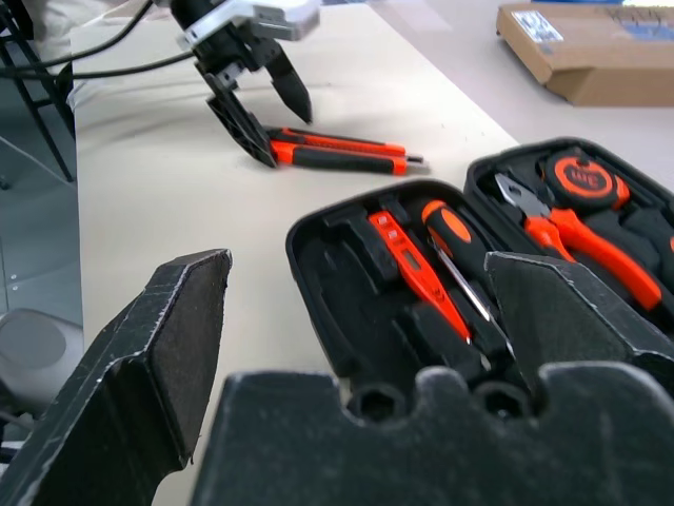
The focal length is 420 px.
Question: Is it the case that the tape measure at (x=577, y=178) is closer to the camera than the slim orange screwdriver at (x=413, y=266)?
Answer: No

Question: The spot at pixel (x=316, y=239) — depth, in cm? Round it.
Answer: 28

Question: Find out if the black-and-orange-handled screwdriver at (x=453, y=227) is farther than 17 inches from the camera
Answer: No

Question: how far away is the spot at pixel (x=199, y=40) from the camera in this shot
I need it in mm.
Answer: 295

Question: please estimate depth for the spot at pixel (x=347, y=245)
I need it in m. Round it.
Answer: 0.29

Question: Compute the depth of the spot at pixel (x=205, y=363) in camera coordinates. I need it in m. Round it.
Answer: 0.08

